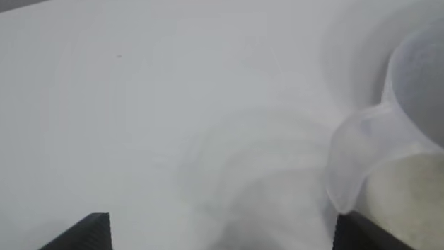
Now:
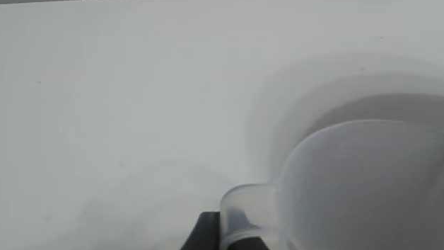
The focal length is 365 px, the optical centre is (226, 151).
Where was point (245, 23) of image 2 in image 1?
out of view
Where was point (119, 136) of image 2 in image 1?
[201, 99]
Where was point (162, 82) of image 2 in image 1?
[231, 45]
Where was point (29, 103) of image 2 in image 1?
[116, 82]
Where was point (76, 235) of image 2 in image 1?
[183, 188]
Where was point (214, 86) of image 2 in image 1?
[283, 41]
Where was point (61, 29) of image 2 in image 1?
[129, 13]
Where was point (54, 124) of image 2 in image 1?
[142, 97]
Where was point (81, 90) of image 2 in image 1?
[159, 64]
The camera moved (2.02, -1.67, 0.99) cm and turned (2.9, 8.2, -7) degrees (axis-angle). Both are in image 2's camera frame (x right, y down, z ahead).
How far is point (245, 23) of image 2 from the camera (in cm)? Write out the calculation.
In image 1: out of view, so can't triangulate
Depth by eye ≈ 33.7 cm
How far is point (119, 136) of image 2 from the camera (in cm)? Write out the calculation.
In image 1: (201, 99)
Lens distortion: small
With the camera's turn undone = (201, 99) rotated by (-2.9, -8.2, 7) degrees = (154, 111)
Disparity in x = 154 - 119 = 35 px
Pixels from centre = 154 - 226 = -72 px
Depth = (focal length * move right - pixels from centre * move ahead) / disparity = (365 * 2.02 - (-72) * 0.99) / 35 = (737.3 - (-71.28)) / 35 = 808.58 / 35 = 23.1 cm
